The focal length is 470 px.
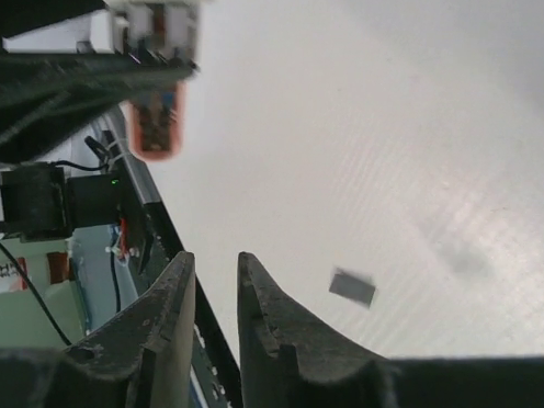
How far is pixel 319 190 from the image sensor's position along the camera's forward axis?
26.1 cm

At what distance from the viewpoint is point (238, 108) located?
1.063 ft

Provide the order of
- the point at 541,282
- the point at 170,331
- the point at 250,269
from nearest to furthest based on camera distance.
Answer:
the point at 170,331 → the point at 250,269 → the point at 541,282

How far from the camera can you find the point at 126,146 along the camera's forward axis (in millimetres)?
545

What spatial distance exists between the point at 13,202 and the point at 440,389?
524mm

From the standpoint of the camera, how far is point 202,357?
1.380 ft

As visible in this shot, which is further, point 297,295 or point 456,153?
point 297,295

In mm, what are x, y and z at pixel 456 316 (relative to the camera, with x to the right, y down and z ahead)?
(73, 45, 197)

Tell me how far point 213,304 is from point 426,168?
0.802ft

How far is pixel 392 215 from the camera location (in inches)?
8.65

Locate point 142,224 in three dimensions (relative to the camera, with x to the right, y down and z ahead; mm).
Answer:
(-144, 22, 507)

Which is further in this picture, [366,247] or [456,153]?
[366,247]

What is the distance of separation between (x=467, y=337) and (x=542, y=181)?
6.8cm

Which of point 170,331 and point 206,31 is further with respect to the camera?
point 206,31

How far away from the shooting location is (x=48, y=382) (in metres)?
0.031

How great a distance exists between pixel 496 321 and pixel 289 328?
127 mm

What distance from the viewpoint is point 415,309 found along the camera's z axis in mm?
214

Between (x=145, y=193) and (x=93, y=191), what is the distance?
79 mm

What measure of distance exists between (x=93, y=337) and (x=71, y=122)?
0.103 meters

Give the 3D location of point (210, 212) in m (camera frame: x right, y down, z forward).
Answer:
(-0.051, 0.007, 0.381)

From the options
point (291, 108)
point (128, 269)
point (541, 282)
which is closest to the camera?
point (541, 282)

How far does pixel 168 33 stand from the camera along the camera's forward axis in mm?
121

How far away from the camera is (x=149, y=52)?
13.2 centimetres
